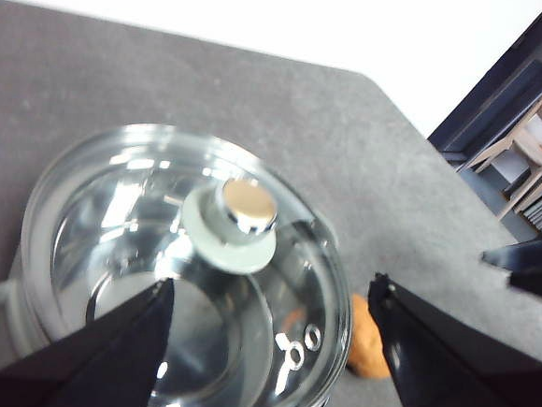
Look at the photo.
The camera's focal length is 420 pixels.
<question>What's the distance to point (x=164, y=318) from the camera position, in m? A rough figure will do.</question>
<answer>0.12</answer>
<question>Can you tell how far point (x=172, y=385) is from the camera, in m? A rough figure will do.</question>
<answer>0.33</answer>
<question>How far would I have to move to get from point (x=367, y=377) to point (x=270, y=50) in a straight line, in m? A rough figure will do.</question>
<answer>0.70</answer>
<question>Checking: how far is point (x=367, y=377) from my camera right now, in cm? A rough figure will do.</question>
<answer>47</answer>
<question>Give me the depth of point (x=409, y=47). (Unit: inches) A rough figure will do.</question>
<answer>45</answer>
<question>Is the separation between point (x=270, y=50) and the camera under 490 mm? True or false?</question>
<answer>false</answer>
